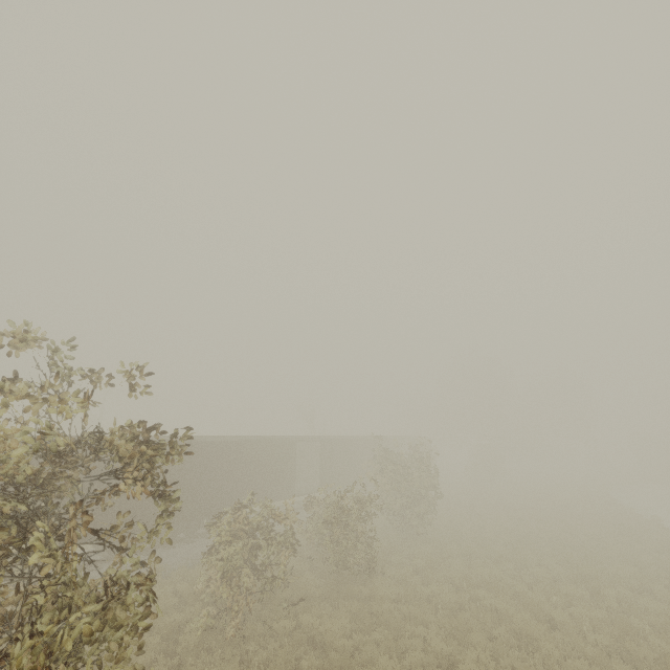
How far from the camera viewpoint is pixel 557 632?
9.30m

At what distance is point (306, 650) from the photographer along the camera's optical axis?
913 centimetres

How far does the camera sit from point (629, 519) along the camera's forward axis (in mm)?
21344

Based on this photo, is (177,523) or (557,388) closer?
(177,523)

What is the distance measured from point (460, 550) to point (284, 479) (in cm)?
1094

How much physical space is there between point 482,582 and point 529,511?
14528 millimetres

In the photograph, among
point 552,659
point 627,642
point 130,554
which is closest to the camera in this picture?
point 130,554

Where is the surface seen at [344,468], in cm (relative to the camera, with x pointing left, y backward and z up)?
(-82, -2773, -1105)

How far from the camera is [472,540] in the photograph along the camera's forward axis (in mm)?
17297

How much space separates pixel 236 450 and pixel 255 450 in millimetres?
1506

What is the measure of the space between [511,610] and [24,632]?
1216 centimetres

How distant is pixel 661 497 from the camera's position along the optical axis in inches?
1314

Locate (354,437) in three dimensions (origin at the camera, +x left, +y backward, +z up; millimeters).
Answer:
(-1799, -31109, -9479)

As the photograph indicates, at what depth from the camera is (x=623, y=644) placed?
9055 mm

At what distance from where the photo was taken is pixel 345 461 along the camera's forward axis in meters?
28.0

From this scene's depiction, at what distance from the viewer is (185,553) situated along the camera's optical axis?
15.5 m

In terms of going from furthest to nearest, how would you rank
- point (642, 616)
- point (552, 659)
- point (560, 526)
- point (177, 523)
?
point (560, 526) > point (177, 523) > point (642, 616) > point (552, 659)

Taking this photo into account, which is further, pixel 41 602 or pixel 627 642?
pixel 627 642

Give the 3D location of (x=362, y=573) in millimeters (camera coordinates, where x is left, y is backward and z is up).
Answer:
(-1108, -13383, -9514)

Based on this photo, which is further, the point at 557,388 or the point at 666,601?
the point at 557,388
